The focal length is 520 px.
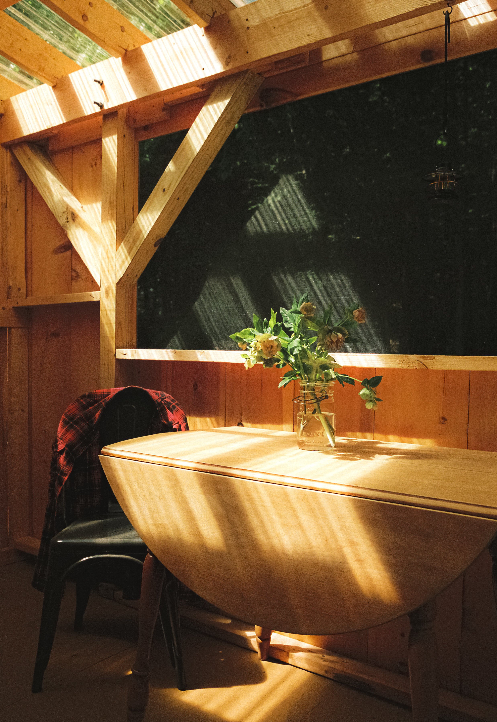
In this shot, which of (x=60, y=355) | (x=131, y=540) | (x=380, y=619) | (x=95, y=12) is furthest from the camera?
(x=60, y=355)

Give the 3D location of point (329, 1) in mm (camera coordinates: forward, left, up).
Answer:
(1686, -262, 1168)

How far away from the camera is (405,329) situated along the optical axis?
1.75 meters

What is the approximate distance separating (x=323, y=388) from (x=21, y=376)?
195 cm

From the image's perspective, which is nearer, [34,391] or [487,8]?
[487,8]

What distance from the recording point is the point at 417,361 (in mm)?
1604

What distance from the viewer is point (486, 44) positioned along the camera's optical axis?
5.22 feet

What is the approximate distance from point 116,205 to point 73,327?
0.73 m

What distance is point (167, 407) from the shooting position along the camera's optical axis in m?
2.02

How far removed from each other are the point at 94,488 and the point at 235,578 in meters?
0.92

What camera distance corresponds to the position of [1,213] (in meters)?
2.77

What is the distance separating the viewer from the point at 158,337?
2344mm

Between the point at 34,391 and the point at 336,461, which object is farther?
the point at 34,391

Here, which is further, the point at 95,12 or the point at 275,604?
the point at 95,12

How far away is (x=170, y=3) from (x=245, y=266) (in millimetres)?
1027

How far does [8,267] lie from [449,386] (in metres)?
2.30

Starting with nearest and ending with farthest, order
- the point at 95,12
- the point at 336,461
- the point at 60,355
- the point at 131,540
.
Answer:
1. the point at 336,461
2. the point at 131,540
3. the point at 95,12
4. the point at 60,355

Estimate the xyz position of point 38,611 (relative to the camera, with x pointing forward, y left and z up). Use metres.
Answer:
(2.22, 0.90, -1.07)

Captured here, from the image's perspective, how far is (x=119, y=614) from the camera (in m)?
2.23

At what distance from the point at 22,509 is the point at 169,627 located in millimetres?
1389

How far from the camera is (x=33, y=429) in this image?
9.34 ft

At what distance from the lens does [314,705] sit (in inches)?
65.2

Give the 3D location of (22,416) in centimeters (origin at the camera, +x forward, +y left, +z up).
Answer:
(282, 123, -30)
